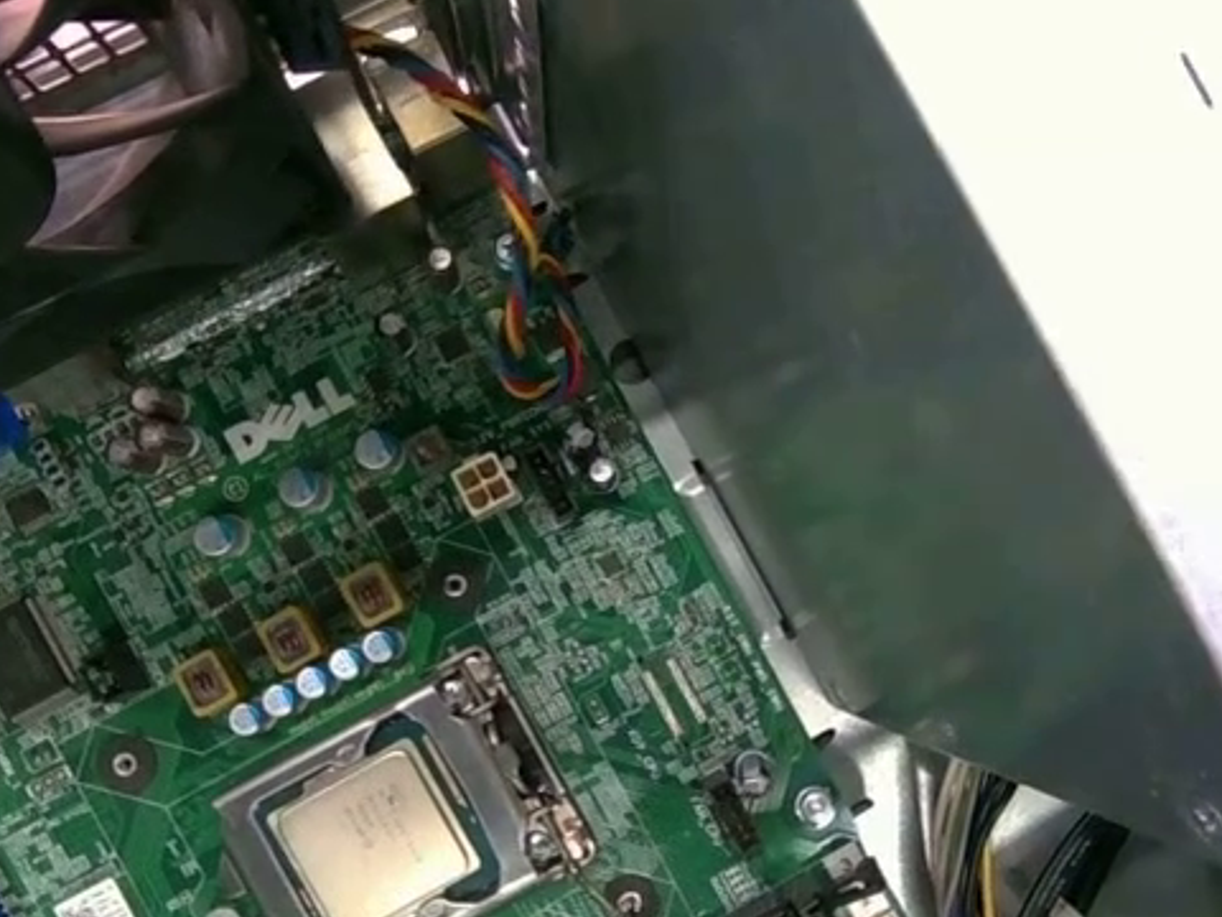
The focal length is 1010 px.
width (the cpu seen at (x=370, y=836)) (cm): 3.2
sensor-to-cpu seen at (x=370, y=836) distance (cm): 20.1
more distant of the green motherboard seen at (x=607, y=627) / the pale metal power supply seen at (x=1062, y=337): green motherboard
